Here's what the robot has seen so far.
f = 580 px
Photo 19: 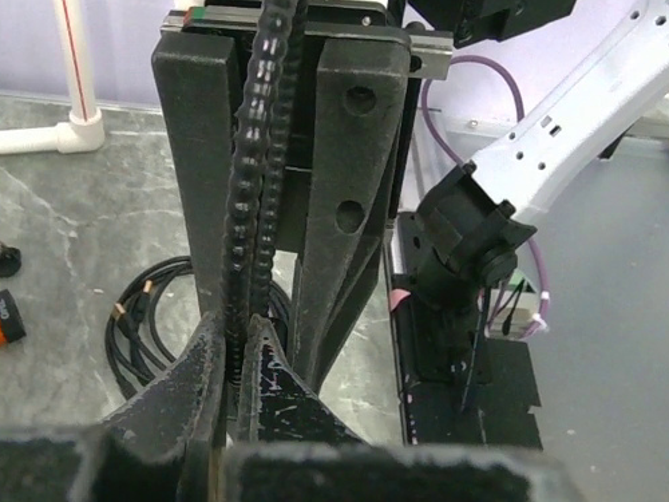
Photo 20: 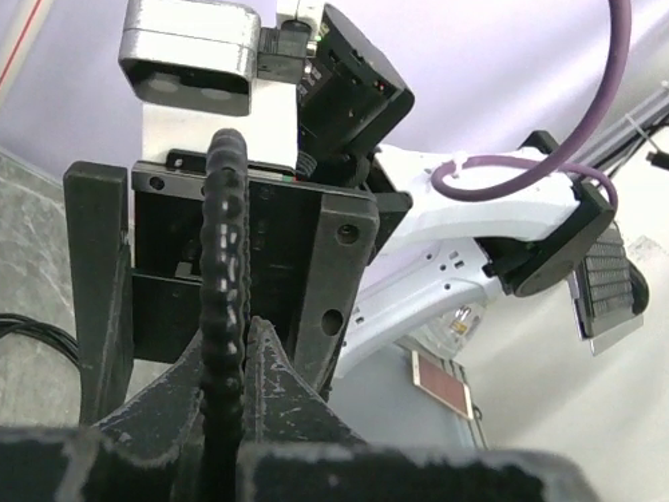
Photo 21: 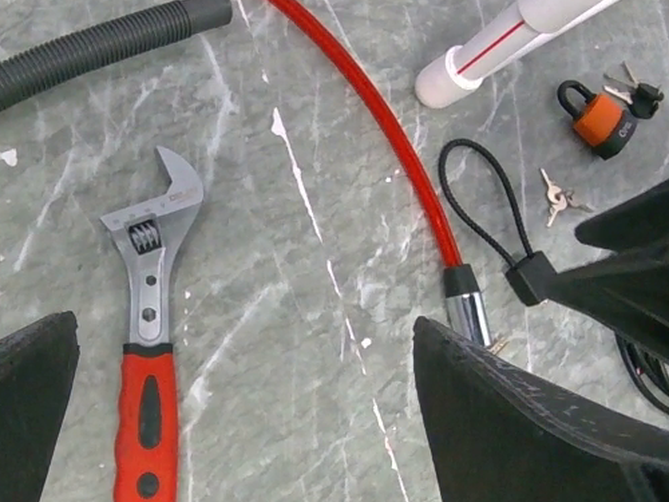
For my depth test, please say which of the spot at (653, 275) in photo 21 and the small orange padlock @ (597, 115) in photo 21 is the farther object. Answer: the small orange padlock @ (597, 115) in photo 21
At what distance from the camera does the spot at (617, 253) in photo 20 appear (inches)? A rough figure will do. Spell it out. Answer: thirty-eight inches
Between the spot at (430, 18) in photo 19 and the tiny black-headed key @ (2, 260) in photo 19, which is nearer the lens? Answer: the spot at (430, 18) in photo 19
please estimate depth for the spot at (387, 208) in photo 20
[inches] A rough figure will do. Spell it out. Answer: thirteen inches
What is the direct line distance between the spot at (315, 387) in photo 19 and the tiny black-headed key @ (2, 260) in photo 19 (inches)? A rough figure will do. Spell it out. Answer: seventeen inches
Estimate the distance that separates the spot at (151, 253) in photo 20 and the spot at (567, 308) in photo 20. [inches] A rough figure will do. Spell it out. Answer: fifty-one inches
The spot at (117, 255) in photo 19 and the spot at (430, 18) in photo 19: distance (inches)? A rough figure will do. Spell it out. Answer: sixteen inches
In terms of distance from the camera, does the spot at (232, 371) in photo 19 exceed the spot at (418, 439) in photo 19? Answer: no
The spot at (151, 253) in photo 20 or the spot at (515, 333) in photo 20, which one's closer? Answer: the spot at (151, 253) in photo 20
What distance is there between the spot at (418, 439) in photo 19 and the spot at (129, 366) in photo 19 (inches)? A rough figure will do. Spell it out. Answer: ten inches
